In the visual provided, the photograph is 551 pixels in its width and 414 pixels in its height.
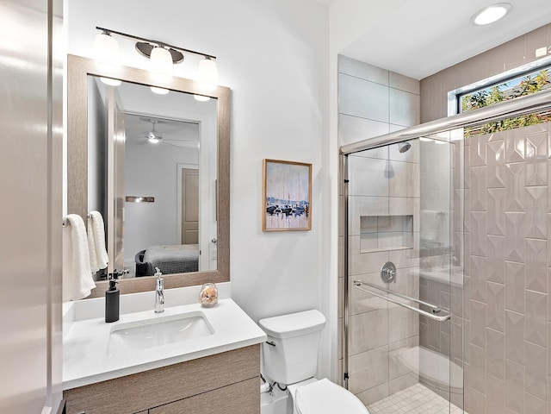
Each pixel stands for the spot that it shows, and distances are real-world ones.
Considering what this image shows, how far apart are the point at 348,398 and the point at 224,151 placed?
1.43 m

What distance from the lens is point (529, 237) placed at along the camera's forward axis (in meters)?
1.62

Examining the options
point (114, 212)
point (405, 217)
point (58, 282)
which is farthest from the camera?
point (405, 217)

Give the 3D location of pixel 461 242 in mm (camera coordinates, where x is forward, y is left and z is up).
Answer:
(1527, -961, -184)

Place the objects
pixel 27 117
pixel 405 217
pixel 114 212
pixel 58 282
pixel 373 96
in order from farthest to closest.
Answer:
pixel 373 96 → pixel 405 217 → pixel 114 212 → pixel 58 282 → pixel 27 117

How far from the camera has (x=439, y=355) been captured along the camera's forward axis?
5.19ft

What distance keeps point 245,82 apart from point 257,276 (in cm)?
112

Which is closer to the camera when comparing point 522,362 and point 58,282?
point 58,282

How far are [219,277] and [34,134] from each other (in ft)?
4.27

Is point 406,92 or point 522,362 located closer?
point 522,362

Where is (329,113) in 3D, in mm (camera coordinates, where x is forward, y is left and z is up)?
(1986, -361, 626)

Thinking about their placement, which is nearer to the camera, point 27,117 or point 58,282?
point 27,117

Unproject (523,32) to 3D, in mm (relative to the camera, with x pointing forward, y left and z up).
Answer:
(1696, -1422, 998)

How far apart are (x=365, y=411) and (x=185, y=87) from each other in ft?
5.96

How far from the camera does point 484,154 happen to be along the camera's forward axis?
71.9 inches

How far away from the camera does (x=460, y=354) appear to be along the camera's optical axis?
150cm

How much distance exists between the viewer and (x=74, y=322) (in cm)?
128

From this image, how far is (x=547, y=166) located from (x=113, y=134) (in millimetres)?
2181

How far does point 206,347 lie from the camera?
1086 millimetres

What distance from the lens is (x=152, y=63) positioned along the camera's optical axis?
142 cm

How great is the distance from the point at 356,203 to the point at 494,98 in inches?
45.0

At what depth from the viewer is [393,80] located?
86.1 inches

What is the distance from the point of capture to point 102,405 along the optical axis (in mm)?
950
